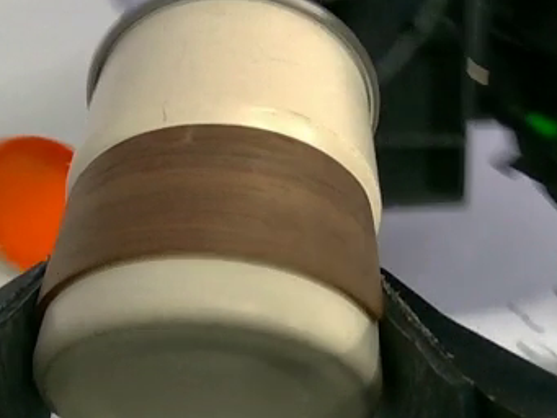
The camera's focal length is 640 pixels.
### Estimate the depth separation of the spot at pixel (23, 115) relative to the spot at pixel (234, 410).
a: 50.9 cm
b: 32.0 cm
a

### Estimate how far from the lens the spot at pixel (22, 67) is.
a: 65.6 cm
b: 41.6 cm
a

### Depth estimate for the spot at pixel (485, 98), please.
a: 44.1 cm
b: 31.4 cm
b

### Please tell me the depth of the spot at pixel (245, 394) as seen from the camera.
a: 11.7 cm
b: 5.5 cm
a

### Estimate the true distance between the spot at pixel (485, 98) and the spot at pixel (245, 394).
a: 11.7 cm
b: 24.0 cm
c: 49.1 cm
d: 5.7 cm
b

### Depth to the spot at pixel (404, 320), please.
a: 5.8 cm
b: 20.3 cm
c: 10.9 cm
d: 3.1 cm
c

